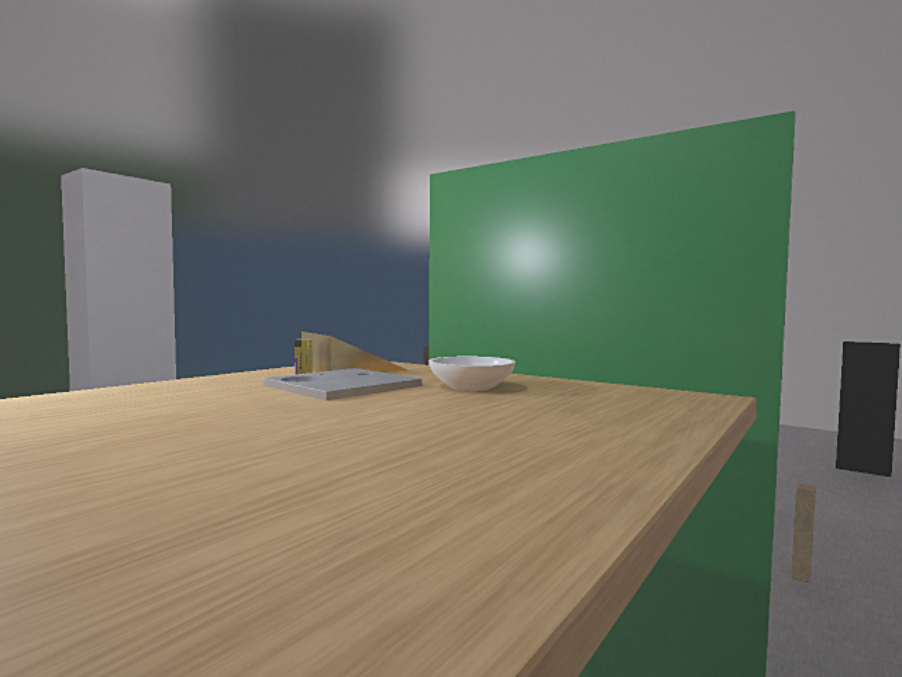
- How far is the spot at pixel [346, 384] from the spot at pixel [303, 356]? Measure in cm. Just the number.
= 19.9
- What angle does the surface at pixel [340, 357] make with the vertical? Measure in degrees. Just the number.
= 0
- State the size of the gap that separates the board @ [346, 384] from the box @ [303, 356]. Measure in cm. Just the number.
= 5.4
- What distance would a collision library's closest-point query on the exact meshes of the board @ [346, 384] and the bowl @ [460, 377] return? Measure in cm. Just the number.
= 2.0
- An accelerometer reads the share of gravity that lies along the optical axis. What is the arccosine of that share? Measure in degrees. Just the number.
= 86
